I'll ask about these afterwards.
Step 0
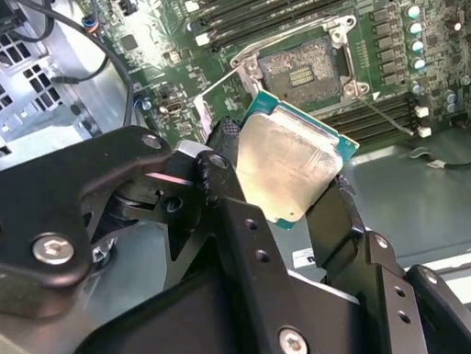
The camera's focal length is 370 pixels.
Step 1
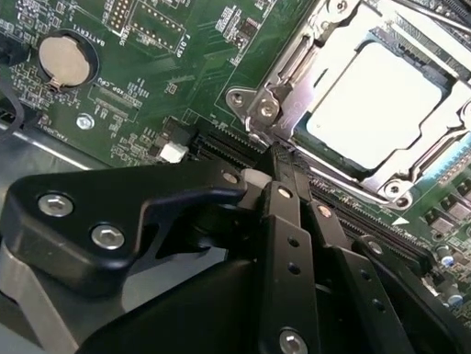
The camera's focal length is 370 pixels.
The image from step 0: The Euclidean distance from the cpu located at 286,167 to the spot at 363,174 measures 20.0 cm.
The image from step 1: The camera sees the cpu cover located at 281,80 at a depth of 14.3 cm.
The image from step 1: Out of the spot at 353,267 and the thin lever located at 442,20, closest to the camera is the spot at 353,267.
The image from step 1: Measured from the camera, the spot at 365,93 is 14.0 cm away.
